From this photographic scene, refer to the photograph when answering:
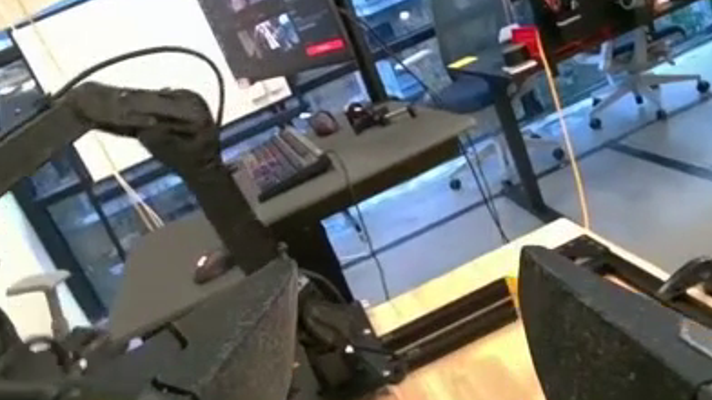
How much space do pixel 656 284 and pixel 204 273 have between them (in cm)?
76.8

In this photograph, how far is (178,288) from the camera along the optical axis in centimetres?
114.0

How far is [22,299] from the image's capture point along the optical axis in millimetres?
2290

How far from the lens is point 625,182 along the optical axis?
114.96 inches

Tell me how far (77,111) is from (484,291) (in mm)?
555

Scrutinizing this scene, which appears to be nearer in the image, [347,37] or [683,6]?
[347,37]

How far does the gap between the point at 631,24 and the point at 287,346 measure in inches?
101.61

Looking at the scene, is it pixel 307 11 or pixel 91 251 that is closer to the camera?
pixel 307 11

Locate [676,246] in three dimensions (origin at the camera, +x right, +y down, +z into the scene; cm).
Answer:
(123.6, 17.7, 228.0)

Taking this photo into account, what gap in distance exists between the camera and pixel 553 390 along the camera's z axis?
93 mm

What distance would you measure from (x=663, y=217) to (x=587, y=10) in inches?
36.83

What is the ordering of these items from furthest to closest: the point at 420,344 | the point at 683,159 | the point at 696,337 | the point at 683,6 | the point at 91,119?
the point at 683,159 → the point at 683,6 → the point at 420,344 → the point at 91,119 → the point at 696,337

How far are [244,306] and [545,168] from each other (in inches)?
136.06

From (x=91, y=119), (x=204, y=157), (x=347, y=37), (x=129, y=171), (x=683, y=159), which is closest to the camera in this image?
(x=91, y=119)

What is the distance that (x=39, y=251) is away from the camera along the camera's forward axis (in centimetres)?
337.0

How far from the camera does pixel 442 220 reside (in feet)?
10.76

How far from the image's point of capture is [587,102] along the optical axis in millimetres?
3751

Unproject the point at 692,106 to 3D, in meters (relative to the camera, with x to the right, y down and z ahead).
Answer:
(1.990, -0.554, 3.449)

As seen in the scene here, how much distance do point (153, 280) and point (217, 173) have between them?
2.303 feet

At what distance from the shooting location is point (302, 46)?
46.35 inches

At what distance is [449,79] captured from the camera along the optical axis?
3513 mm

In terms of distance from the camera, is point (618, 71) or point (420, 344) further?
point (618, 71)

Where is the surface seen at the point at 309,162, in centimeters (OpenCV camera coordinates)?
(-9.2, -7.5, 117.4)
